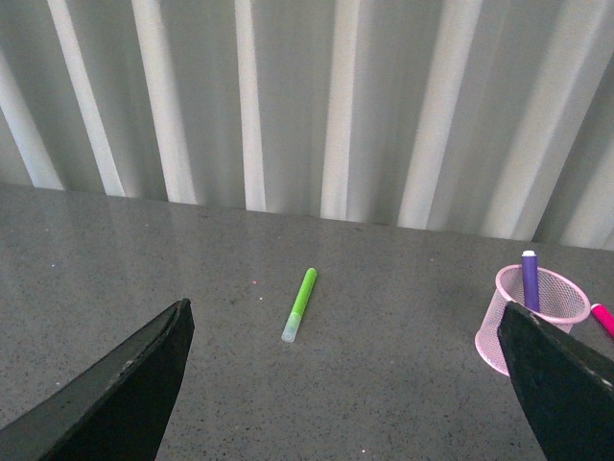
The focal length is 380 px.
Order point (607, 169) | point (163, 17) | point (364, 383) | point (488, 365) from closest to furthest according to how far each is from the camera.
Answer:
point (364, 383) < point (488, 365) < point (163, 17) < point (607, 169)

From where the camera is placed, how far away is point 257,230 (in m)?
0.664

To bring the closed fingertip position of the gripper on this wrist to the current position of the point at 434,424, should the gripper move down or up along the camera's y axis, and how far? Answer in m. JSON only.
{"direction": "down", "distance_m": 0.161}

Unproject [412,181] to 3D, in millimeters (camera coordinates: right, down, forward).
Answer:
(181, -95, 658)

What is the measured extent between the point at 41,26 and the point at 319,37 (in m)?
0.450

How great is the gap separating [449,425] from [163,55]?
0.620 metres

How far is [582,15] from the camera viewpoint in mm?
484

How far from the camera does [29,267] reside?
553mm

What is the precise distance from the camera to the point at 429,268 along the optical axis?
1.935 feet

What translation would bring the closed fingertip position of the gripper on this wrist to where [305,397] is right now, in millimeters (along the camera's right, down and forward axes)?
(-10, 143, 287)

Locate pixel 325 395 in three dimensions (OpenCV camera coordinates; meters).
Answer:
(0.019, 0.163, 0.391)

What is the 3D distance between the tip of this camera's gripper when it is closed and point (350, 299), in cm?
42.8

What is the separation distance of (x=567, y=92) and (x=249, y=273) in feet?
1.687

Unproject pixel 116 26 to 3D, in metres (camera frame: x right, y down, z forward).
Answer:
(-0.301, -0.331, 0.600)

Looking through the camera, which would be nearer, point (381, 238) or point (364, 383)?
point (364, 383)

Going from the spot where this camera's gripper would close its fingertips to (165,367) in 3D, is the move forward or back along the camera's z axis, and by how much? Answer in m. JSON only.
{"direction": "back", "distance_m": 0.017}

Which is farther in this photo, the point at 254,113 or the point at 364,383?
the point at 254,113

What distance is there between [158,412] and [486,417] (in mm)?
389

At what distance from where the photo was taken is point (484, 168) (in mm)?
664

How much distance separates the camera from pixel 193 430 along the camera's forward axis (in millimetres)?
353

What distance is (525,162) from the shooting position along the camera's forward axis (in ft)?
2.003

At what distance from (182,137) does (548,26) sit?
576mm

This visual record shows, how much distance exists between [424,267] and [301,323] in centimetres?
22.8

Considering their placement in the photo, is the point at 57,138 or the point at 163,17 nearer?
the point at 163,17

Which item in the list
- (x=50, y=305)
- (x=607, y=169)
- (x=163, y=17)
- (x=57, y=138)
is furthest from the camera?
(x=57, y=138)

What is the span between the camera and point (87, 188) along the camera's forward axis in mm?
789

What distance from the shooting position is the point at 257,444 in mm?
345
